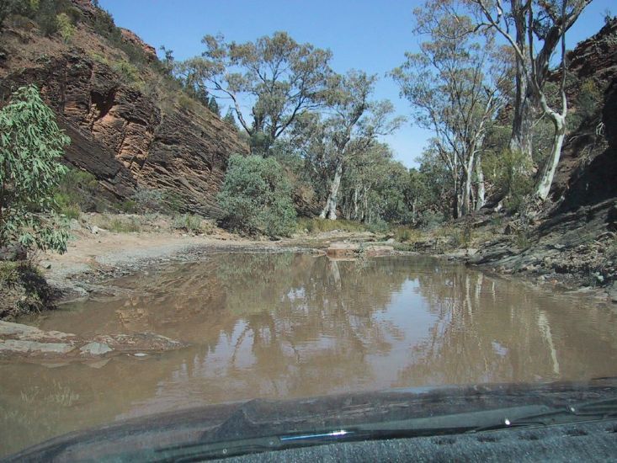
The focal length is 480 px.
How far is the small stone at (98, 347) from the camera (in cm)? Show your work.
Edge pixels: (79, 349), (112, 349)
True size ~ 32.9 cm
Size in the image = 112 - 79 = 33 px
Distance = focal length * true size / size in the image = 480 * 32.9 / 33 = 478.5 cm
